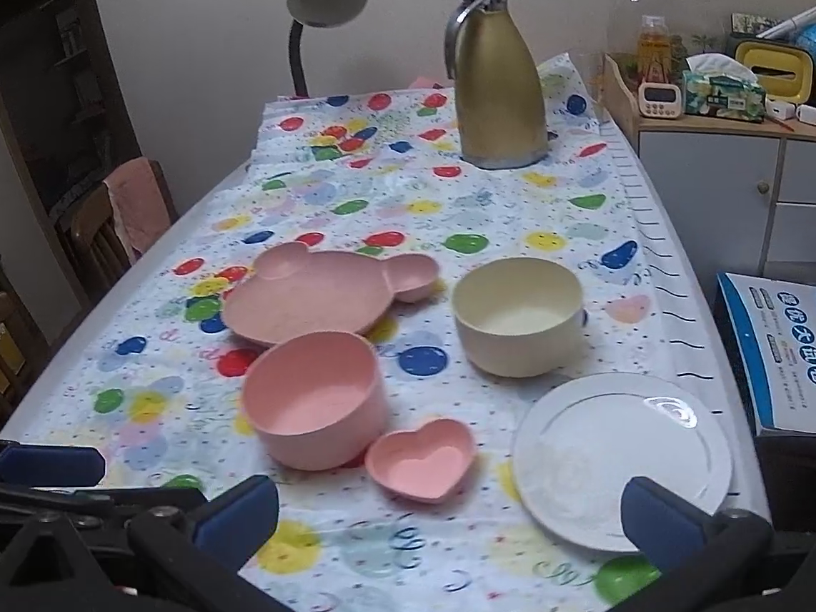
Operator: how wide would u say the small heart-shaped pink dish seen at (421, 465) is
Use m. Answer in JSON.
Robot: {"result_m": 0.074}
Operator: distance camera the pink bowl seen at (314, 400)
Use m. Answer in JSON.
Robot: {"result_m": 0.437}
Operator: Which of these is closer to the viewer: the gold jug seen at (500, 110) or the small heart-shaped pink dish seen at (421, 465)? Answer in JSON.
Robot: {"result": "small heart-shaped pink dish"}
